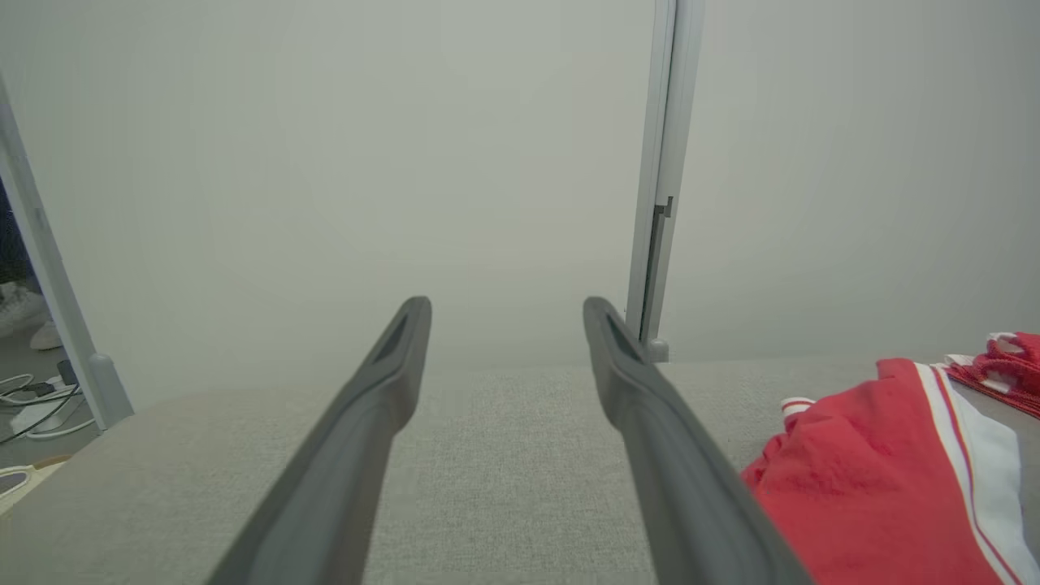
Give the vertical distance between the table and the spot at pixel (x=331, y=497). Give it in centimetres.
Its height is 17.2 cm.
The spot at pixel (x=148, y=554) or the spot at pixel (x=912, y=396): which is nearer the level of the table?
It's the spot at pixel (x=148, y=554).
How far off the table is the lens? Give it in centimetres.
The camera is at 21.9 cm.
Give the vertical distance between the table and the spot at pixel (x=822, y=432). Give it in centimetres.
It's 6.6 cm up.
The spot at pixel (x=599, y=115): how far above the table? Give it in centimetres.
Its height is 26.9 cm.
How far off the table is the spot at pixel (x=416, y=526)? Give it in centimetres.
Its height is 0.0 cm.
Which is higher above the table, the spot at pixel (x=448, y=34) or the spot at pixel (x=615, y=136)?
The spot at pixel (x=448, y=34) is higher.
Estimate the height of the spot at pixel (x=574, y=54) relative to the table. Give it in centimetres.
It's 35.1 cm up.
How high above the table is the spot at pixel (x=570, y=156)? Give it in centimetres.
Its height is 21.3 cm.
